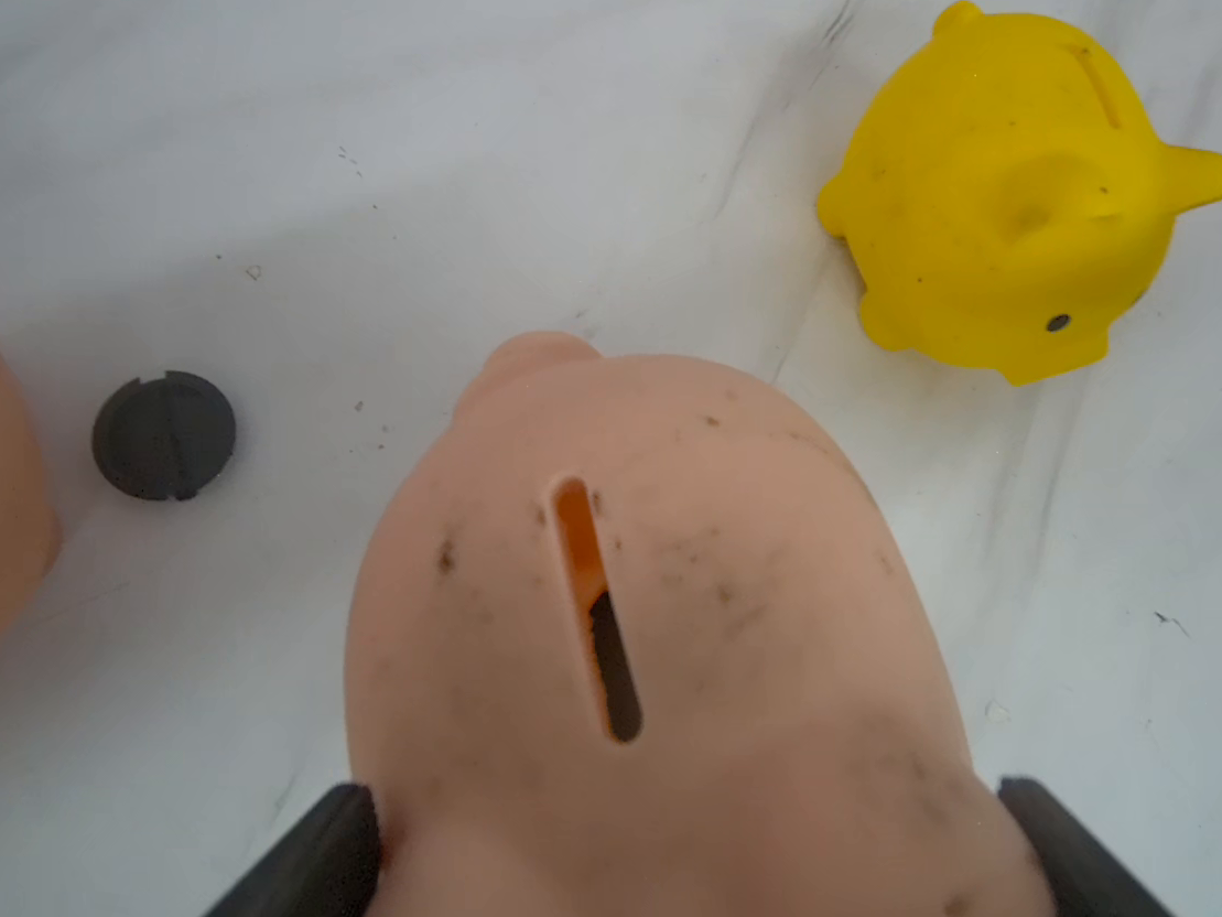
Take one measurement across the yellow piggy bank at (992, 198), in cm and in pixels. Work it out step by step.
True size ≈ 10.4 cm
Endpoints: (874, 99), (1125, 309)
Size in pixels = √((1125 − 874)² + (309 − 99)²) = 327 px
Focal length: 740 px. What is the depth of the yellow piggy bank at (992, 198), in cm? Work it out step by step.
Distance = focal length × true size / size in pixels = 740 × 10.4 / 327 = 23.5 cm
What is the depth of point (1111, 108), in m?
0.222
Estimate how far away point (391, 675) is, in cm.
9.0
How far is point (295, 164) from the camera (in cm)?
24.7
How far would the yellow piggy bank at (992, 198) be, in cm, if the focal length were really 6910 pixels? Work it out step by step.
Distance = focal length × true size / size in pixels = 6910 × 10.4 / 327 = 219.8 cm
